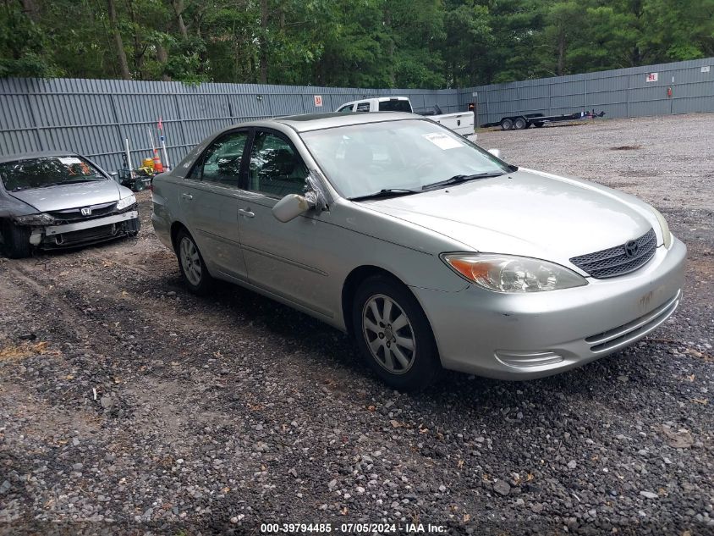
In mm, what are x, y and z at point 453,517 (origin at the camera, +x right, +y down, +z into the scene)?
(416, 1081, 2500)

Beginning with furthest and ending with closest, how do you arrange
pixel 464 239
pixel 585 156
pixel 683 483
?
pixel 585 156
pixel 464 239
pixel 683 483

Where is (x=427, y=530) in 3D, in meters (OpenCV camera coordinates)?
(0.30, 1.11, 2.45)

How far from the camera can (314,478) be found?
9.26 feet

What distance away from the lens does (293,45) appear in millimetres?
25611

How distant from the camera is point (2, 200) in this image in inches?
315

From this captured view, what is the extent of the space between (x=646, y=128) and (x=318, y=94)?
44.3 feet

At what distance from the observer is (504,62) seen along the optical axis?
43054 millimetres

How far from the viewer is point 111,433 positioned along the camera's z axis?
11.0 ft

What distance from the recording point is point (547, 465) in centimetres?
278

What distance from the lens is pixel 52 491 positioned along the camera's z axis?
9.31 ft

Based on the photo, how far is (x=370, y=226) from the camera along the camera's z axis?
3445mm

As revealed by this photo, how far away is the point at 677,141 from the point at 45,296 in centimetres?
1646

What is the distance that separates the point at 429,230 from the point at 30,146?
13.9 metres

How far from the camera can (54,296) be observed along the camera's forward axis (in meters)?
6.16

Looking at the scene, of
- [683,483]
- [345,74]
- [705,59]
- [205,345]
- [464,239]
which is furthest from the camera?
[345,74]

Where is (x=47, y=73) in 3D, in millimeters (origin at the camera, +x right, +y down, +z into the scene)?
(-7557, -4756, 14115)

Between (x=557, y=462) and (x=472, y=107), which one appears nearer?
(x=557, y=462)

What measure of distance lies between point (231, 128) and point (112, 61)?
23.5m

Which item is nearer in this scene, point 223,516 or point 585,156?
point 223,516

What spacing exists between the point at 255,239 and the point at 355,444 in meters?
1.95

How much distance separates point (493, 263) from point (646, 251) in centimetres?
106
